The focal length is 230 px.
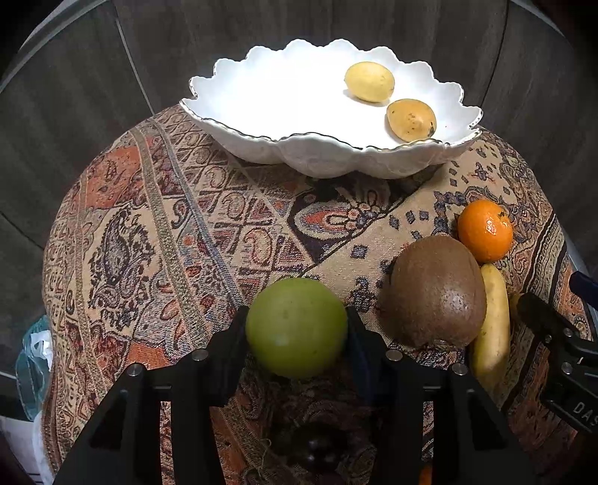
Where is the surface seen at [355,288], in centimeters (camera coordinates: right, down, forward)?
(3.6, 2.1, 13.3)

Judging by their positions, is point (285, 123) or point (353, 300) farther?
point (285, 123)

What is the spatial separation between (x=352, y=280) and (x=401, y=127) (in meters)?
0.148

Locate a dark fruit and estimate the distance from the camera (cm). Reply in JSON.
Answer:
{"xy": [318, 448], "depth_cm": 7.7}

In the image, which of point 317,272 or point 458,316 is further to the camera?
point 317,272

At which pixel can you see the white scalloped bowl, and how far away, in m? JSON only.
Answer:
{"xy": [239, 108], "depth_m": 0.202}

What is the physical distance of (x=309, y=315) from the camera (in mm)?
91

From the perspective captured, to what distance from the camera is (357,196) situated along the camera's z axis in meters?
0.166

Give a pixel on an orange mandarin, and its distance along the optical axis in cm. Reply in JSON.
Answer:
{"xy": [485, 230], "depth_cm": 11.4}

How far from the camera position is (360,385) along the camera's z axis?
0.249 ft

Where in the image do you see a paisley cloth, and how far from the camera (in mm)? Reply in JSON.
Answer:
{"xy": [168, 243], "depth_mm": 153}

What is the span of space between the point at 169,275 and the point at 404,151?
0.164 m

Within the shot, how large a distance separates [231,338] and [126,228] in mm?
153

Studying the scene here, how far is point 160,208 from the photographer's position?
0.561ft

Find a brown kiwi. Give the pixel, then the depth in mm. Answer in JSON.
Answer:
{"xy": [435, 290], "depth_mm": 87}

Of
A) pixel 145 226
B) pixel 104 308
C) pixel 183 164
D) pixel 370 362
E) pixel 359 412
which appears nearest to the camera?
pixel 370 362

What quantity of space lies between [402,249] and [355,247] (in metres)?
0.033

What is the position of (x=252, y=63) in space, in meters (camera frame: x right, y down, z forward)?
(-0.056, -0.242, 0.215)

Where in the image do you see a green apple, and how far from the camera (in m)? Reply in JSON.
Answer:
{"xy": [296, 327], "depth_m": 0.088}

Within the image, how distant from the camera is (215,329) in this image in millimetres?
124

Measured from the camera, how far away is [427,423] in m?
0.088

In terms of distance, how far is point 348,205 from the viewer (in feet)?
0.532

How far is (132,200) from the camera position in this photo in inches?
7.02
